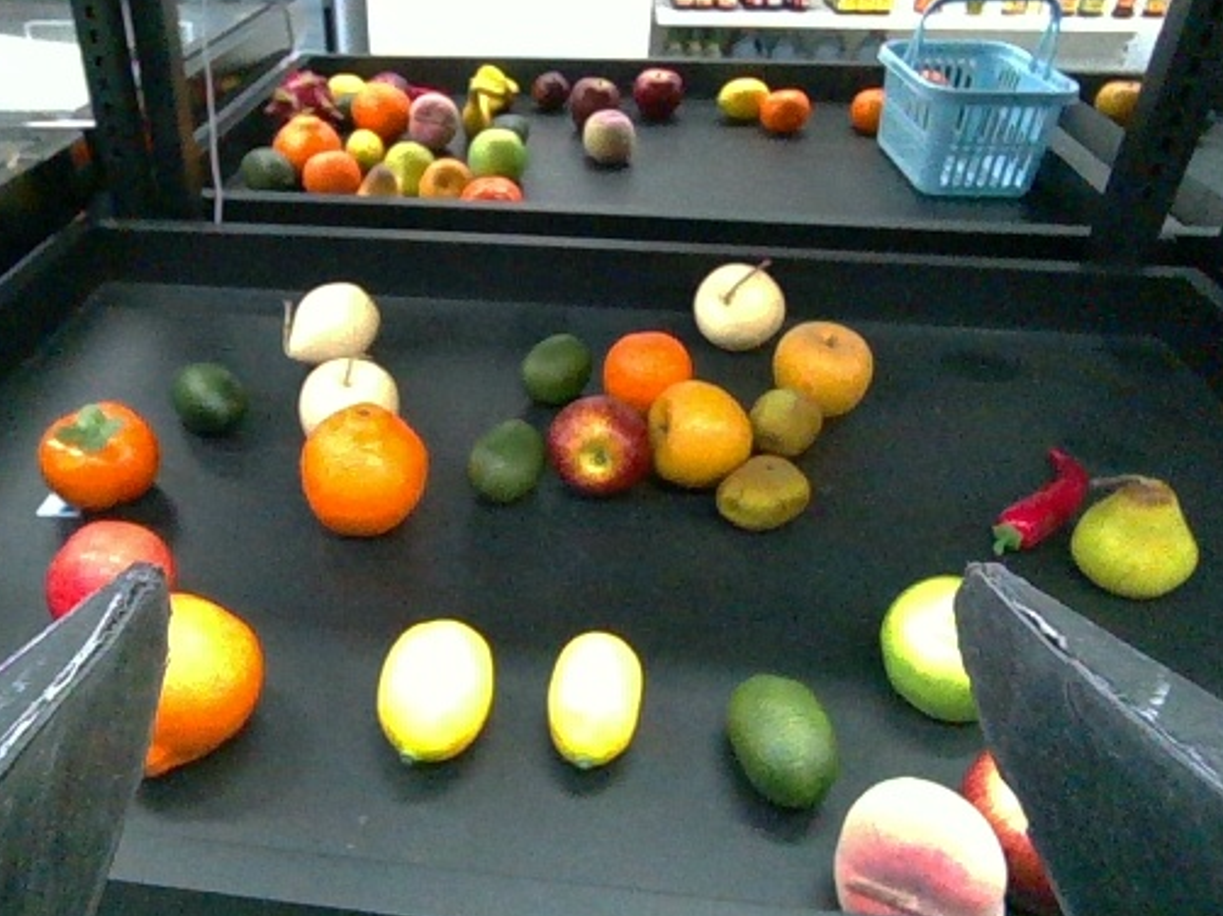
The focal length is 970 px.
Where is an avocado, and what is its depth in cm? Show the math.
Position in the image: (780, 739)
Endpoints: (783, 676), (783, 807)
Apparent span = 807 − 676 = 131 px
True span ≈ 7.0 cm
Distance = focal length × true span ÷ apparent span = 970 × 7.0 ÷ 131 = 51.8 cm
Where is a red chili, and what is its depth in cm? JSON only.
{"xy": [1041, 503], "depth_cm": 72.2}
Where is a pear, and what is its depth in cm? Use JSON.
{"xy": [1134, 539], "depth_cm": 64.6}
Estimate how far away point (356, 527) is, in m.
0.714
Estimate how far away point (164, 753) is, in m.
0.532
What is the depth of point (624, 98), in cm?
185.6
